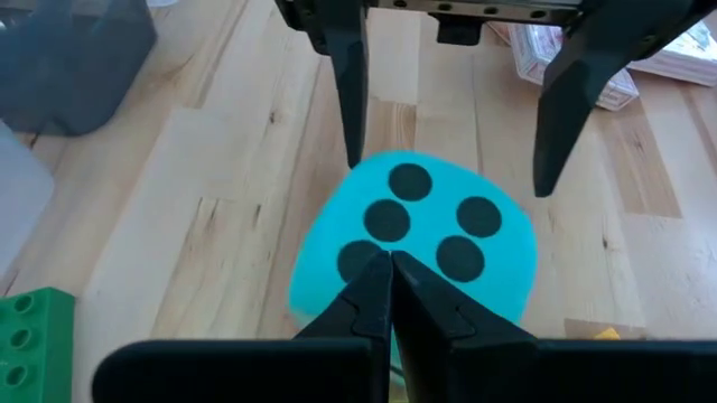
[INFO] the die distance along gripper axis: 3.0 centimetres
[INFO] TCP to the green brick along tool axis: 4.6 centimetres
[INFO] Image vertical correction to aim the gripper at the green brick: down
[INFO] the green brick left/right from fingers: left: 16.3 centimetres
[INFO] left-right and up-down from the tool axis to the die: right: 0.9 centimetres, then up: 0.9 centimetres
